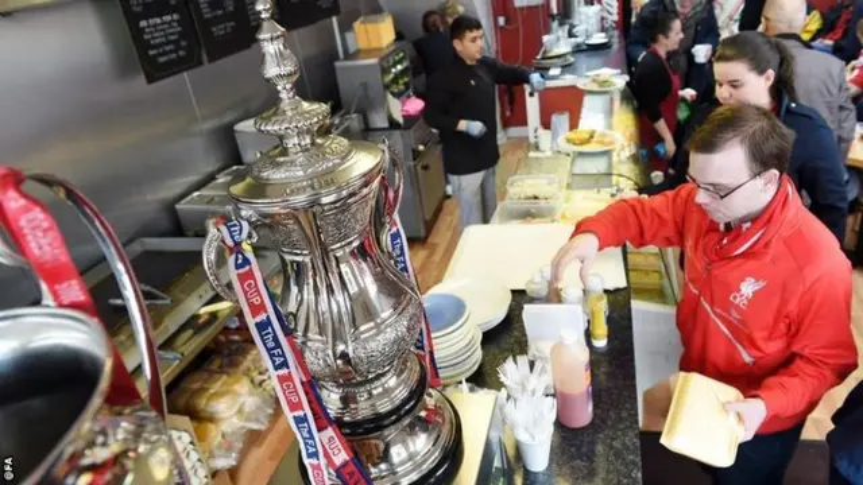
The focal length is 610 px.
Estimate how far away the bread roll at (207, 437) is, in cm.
257.0
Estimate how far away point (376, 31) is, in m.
4.666
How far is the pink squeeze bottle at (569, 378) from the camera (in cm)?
124.0
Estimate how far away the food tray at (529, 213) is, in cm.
227.7
